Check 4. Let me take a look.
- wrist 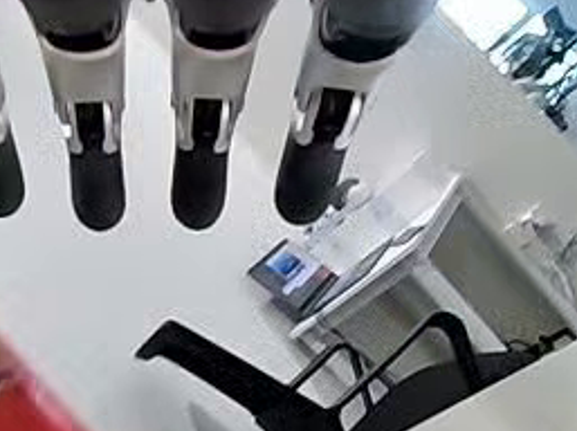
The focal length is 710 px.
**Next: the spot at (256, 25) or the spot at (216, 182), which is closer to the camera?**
spot at (256, 25)

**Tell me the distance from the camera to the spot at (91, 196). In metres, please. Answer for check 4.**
0.180

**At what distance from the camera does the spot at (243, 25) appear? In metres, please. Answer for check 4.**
0.136

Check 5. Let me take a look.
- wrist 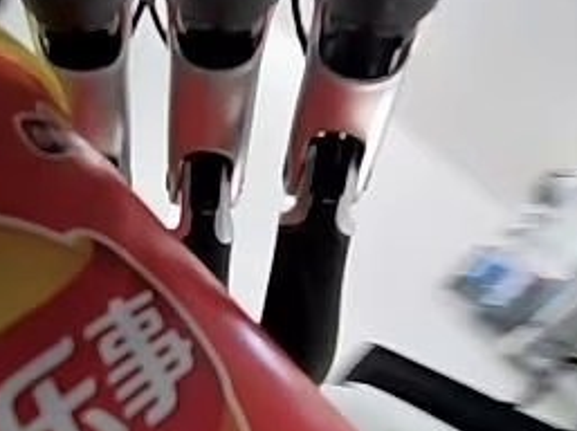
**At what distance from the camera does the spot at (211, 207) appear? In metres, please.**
0.162

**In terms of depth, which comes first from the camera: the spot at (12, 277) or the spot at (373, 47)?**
spot at (12, 277)

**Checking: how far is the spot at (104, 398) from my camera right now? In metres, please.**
0.073

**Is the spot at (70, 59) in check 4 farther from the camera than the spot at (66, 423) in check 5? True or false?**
True

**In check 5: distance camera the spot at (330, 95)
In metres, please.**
0.131

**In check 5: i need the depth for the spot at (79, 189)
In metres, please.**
0.085

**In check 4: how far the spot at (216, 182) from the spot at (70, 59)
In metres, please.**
0.056

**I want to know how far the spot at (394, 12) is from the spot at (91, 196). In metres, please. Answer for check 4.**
0.097

